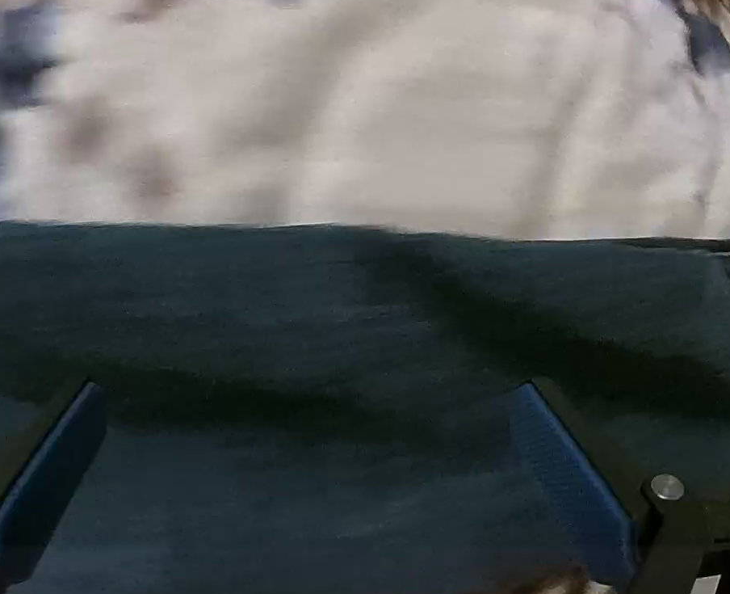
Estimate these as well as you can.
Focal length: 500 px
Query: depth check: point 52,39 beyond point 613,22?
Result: Nope
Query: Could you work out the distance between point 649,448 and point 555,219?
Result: About 0.123m
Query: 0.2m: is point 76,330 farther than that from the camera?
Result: Nope
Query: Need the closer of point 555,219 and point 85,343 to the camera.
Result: Point 85,343
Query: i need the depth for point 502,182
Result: About 0.214m
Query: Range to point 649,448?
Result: About 0.206m
